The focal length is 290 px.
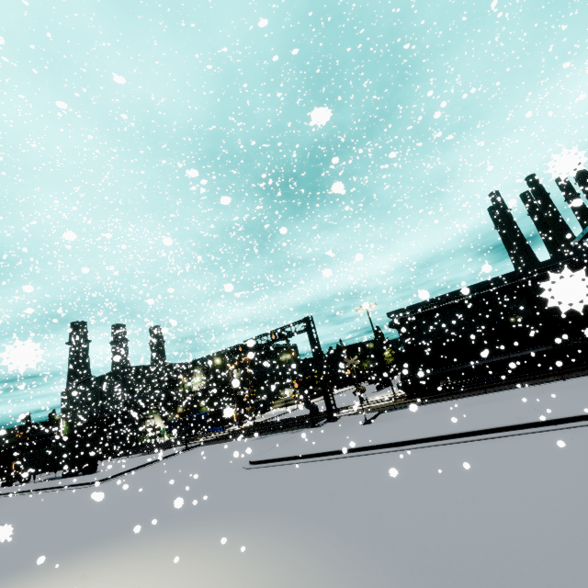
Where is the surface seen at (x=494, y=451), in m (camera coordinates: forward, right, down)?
(9.66, 6.59, 5.18)

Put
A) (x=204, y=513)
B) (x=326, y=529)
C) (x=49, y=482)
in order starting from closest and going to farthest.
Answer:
1. (x=326, y=529)
2. (x=204, y=513)
3. (x=49, y=482)

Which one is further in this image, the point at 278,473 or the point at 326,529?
the point at 278,473

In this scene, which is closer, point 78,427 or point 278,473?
point 278,473

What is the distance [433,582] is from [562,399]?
12.6 metres

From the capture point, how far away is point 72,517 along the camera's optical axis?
49.1ft

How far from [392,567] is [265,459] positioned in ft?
38.4

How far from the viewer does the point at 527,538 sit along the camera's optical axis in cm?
523

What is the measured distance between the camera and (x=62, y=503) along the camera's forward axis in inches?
757

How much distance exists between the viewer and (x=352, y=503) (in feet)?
27.8

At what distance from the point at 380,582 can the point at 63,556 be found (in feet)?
36.9

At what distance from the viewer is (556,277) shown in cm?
128

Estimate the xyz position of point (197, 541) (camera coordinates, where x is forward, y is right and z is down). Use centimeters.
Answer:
(852, -278, 717)

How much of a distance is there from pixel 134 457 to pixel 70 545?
96.9 feet

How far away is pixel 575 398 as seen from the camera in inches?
495

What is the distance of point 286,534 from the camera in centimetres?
761

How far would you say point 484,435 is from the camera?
37.2 ft

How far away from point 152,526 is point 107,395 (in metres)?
59.1

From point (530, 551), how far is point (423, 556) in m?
1.74

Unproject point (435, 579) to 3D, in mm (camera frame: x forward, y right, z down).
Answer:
(4824, 2329, 4681)

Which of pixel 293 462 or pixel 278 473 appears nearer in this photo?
pixel 278 473

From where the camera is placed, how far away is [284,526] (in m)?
8.05

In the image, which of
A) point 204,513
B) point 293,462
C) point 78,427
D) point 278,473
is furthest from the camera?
point 78,427
